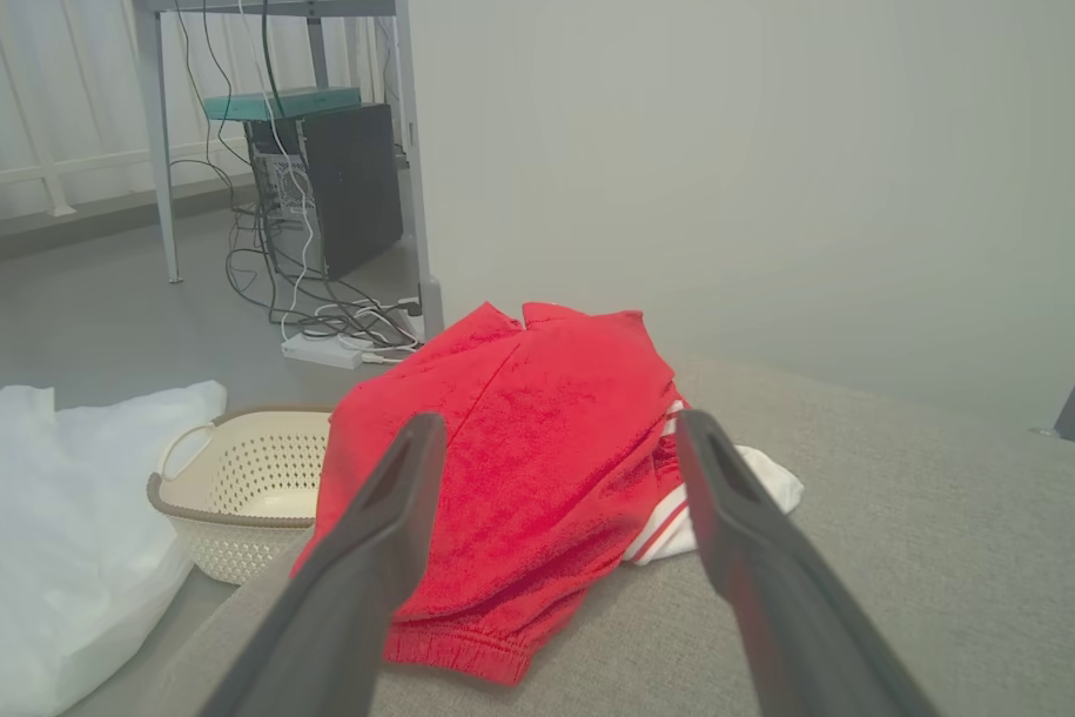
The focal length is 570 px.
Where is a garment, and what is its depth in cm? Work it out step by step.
Location: (551, 393)
Endpoints: (384, 376), (612, 568)
Size in pixels = sqrt((612 - 384)^2 + (568 - 376)^2) = 298 px
Actual size: about 15.6 cm
Depth = focal length * actual size / size in pixels = 570 * 15.6 / 298 = 29.8 cm
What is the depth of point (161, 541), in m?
0.734
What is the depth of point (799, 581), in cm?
6.8
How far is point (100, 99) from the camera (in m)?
2.087
